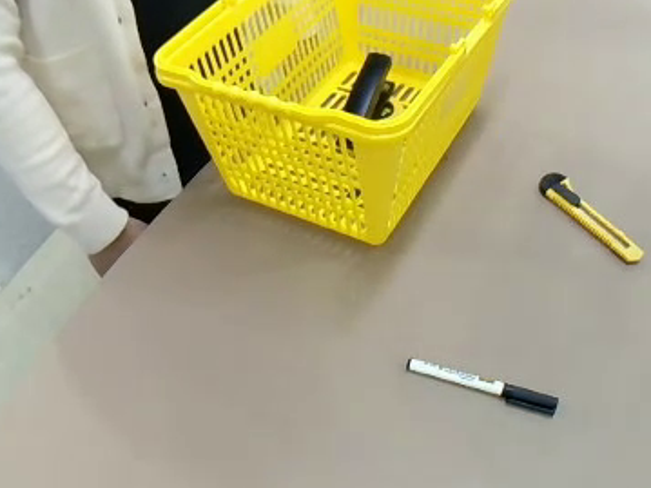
How far into the scene is the spot at (x=521, y=49), counting from the camera? Report lengths in mm.
Answer:
approximately 884 mm
Can you measure the spot at (x=521, y=49) to the spot at (x=69, y=160)? Report lengths in mm.
Answer:
approximately 617 mm
Need depth of the spot at (x=69, y=160) from the camera. Report lengths in mm.
Answer:
approximately 701 mm
